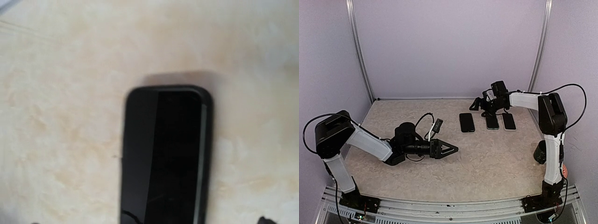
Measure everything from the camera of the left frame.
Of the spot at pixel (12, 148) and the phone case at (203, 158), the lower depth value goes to the phone case at (203, 158).
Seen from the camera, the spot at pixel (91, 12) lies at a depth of 25.2 centimeters.
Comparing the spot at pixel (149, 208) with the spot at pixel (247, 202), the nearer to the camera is the spot at pixel (247, 202).
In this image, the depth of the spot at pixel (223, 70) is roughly 15.8 centimeters.
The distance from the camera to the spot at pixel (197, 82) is 17.0 centimeters.
